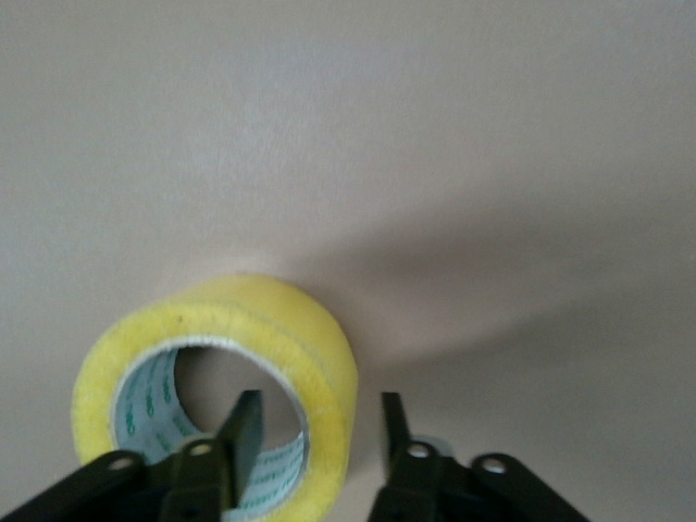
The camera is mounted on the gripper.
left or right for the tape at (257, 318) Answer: The answer is left.
